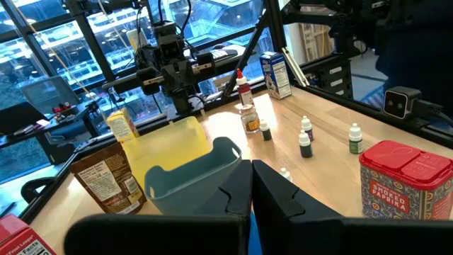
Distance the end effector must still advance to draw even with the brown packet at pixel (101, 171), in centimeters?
roughly 21.8 centimeters

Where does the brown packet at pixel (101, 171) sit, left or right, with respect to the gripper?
left

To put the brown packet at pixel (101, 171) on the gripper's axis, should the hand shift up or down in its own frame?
down

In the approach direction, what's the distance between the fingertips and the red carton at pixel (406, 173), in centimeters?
roughly 7.5 centimeters

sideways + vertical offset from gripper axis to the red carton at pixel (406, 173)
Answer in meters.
0.143 meters right, then 0.047 meters down

